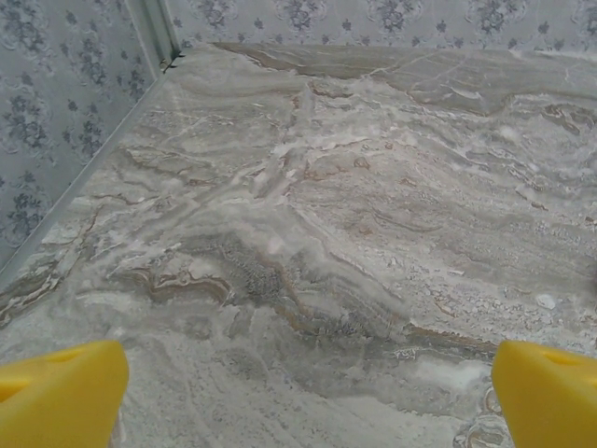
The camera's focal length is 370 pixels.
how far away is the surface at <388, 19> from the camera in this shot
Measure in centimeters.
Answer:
45.1 cm.
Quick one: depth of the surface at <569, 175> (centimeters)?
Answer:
29.3 cm.
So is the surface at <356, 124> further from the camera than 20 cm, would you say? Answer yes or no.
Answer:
Yes.
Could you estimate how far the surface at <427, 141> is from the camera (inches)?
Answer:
13.0 in.
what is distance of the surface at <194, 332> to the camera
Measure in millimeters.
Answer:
224 mm.
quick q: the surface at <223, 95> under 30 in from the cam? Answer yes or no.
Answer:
Yes.
